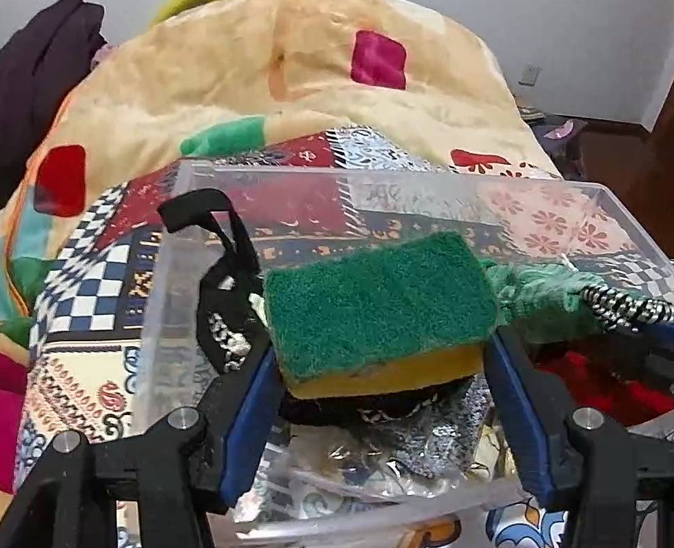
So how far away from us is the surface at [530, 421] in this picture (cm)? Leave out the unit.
7.7
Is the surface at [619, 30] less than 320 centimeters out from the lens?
yes
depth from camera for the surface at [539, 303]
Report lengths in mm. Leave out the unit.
159
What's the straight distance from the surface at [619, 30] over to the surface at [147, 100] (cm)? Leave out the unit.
191.1
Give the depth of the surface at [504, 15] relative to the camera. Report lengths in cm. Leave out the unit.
127.5
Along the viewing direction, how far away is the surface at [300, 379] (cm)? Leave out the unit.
10.1
